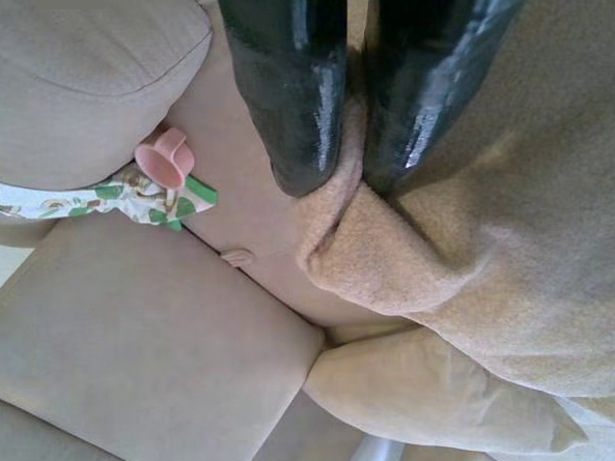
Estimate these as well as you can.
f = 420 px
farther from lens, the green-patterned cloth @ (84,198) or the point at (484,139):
green-patterned cloth @ (84,198)
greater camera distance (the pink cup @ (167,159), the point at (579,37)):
pink cup @ (167,159)
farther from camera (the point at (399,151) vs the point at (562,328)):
point at (562,328)
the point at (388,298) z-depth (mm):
100
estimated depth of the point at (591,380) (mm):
124
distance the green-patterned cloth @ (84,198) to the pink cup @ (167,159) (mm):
149
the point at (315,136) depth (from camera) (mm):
70
